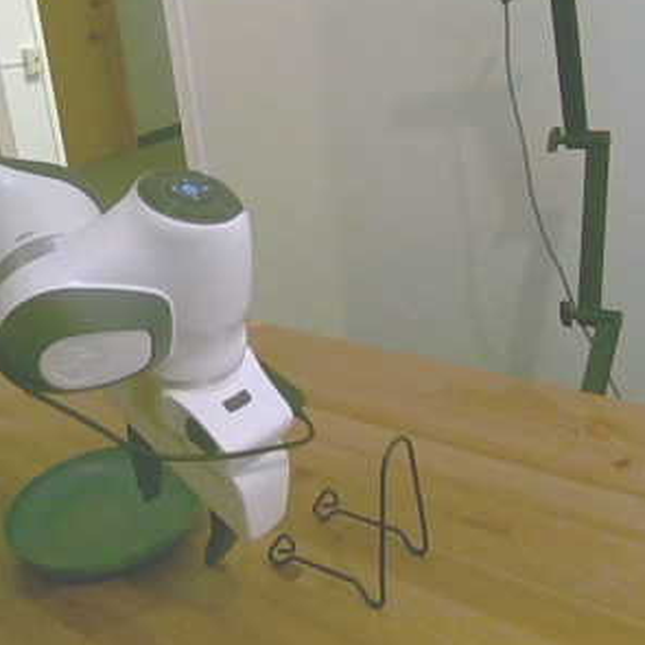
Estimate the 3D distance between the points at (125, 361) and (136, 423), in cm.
18.1
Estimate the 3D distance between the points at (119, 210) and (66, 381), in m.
0.11
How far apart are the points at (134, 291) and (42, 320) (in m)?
0.06
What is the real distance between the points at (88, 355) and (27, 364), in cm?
3.7
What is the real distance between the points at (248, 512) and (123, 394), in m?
0.15
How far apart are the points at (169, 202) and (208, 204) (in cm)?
2.5
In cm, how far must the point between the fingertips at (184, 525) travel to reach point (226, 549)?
5.4
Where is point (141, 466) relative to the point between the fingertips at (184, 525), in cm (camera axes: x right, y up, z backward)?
-3.8, 5.1, 0.0
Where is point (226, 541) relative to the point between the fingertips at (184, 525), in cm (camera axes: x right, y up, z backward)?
3.7, 0.8, 5.3
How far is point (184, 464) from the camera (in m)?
0.66
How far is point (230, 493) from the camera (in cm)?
61.6
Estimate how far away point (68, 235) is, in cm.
54.8
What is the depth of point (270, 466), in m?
0.60
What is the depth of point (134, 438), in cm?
73.1
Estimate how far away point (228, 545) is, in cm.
69.9
